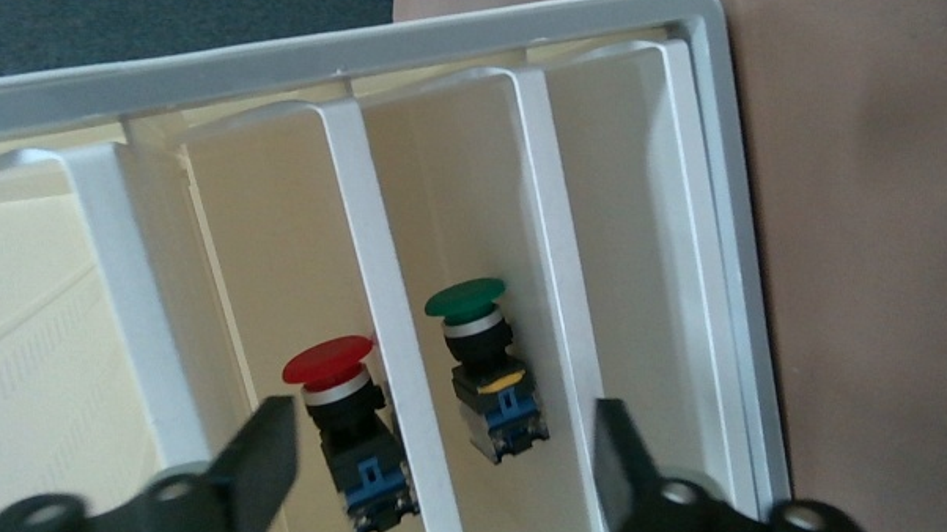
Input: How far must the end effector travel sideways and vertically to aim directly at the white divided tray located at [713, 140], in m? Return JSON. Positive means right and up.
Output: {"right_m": 0.102, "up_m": 0.082}
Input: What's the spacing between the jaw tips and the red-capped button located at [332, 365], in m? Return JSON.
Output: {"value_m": 0.108}
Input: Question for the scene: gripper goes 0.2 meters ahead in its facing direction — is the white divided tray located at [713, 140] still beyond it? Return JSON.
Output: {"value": false}
